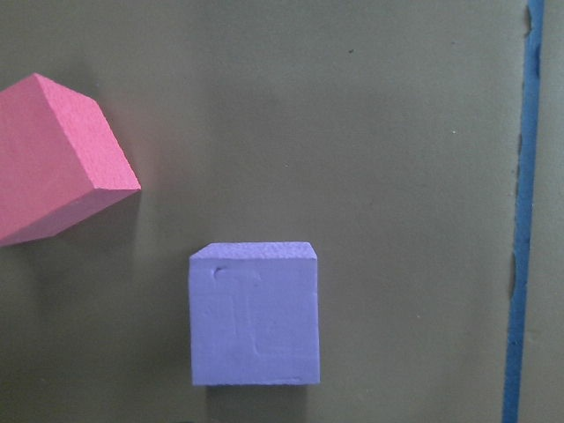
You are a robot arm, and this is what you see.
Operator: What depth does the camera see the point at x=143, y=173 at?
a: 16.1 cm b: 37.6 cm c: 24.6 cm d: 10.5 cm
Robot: c: 24.6 cm
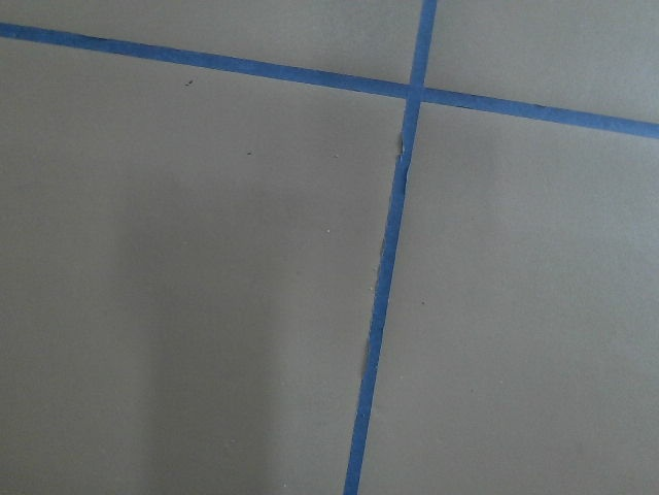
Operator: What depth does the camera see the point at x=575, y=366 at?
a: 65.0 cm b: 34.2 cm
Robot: b: 34.2 cm
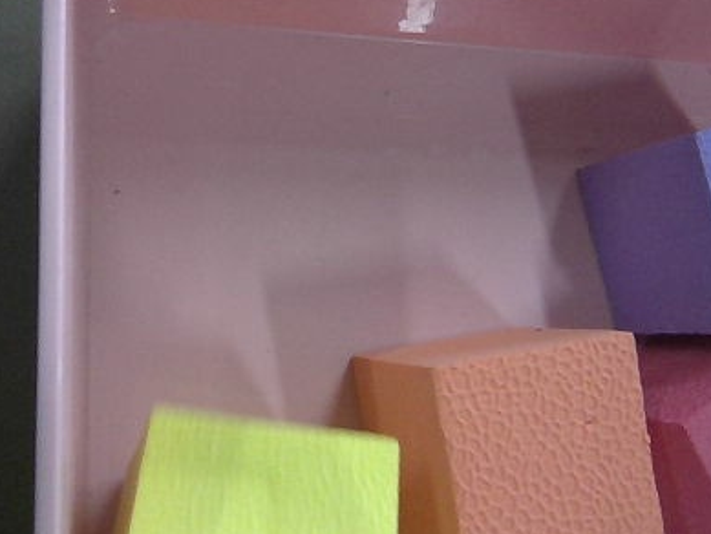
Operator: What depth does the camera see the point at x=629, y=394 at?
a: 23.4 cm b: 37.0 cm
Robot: a: 23.4 cm
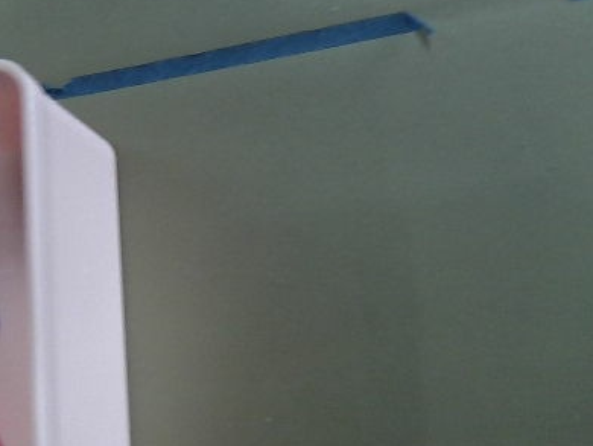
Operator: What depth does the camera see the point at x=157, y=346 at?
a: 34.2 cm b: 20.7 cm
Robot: a: 34.2 cm
